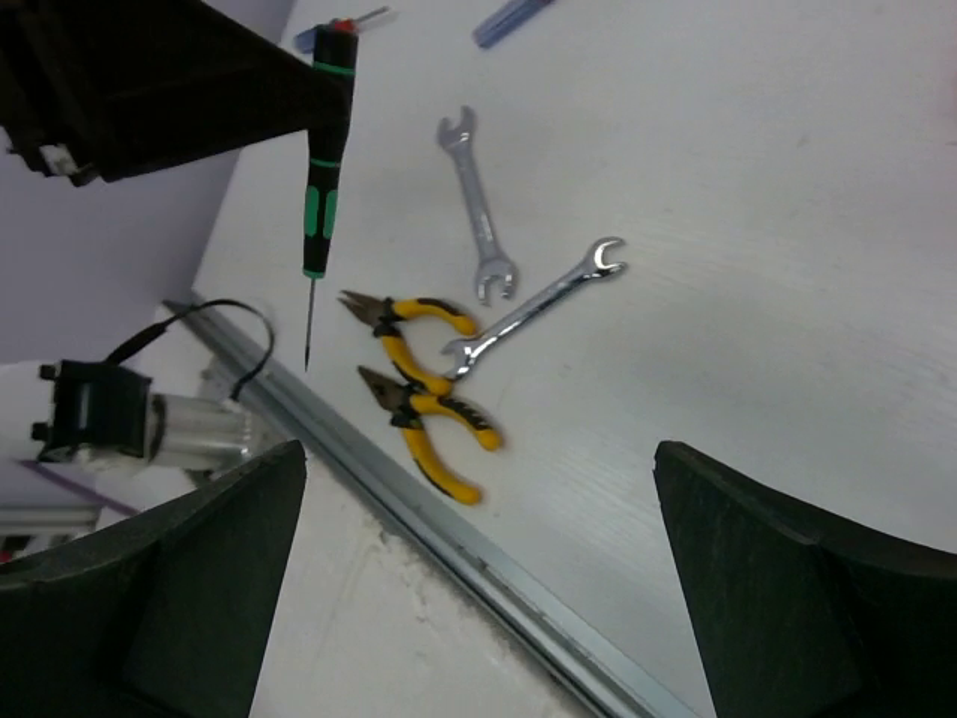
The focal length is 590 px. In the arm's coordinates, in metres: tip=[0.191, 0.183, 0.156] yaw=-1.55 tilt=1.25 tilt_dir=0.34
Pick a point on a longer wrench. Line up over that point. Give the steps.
Longer wrench: at (592, 268)
Spot straight below the gripper: (738, 487)
Offset right in the picture ≈ -0.063 m
Offset up in the picture ≈ 0.127 m
Picture right, in the arm's axes = (cos(yaw), sin(yaw)) = (cos(-1.55), sin(-1.55)) = (0.021, -1.000)
Picture up, in the arm's axes = (-sin(yaw), cos(yaw)) = (1.000, 0.021)
Move = offset right · picture right + offset up · picture up = -0.063 · (0.021, -1.000) + 0.127 · (1.000, 0.021) = (0.126, 0.066) m
New position = tip + move = (0.191, 0.183) + (0.126, 0.066) = (0.317, 0.249) m
Distance to move = √(0.126² + 0.066²) = 0.142 m
Lined up before the move (within 0.02 m)? 0.142 ≥ 0.02, so no
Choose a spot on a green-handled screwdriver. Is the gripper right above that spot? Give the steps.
Green-handled screwdriver: at (337, 45)
Spot straight below the gripper: (738, 487)
Offset right in the picture ≈ -0.051 m
Offset up in the picture ≈ 0.149 m
Picture right, in the arm's axes = (cos(yaw), sin(yaw)) = (cos(-1.55), sin(-1.55)) = (0.021, -1.000)
Picture up, in the arm's axes = (-sin(yaw), cos(yaw)) = (1.000, 0.021)
Move = offset right · picture right + offset up · picture up = -0.051 · (0.021, -1.000) + 0.149 · (1.000, 0.021) = (0.148, 0.054) m
New position = tip + move = (0.191, 0.183) + (0.148, 0.054) = (0.339, 0.237) m
Distance to move = √(0.148² + 0.054²) = 0.158 m
Lined up (within 0.02 m)? 0.158 ≥ 0.02, so no
